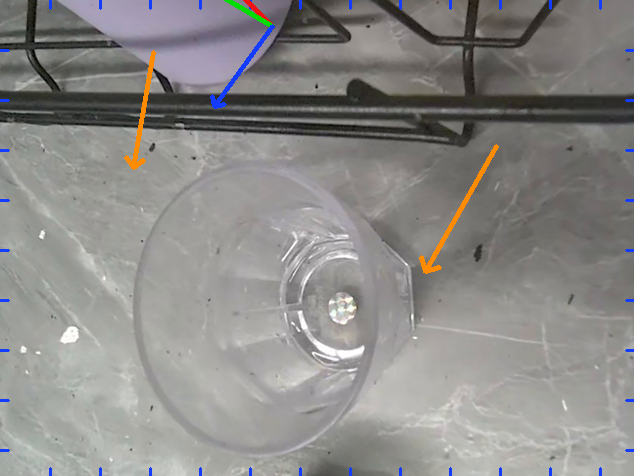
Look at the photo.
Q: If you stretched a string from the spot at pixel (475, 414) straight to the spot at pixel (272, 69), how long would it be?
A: Roughly 17.7 cm.
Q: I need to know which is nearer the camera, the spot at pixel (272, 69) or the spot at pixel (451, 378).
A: The spot at pixel (451, 378).
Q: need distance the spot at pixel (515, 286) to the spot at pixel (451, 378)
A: Roughly 4.5 cm.
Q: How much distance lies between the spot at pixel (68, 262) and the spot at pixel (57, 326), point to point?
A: Roughly 3.5 cm.
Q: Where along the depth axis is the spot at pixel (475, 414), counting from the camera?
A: Roughly 22.0 cm.
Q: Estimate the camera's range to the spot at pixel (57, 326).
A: Roughly 31.4 cm.
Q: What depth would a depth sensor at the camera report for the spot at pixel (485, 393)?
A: Roughly 21.9 cm.
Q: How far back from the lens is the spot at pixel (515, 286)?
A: Roughly 21.8 cm.
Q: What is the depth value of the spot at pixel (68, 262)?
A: Roughly 31.5 cm.
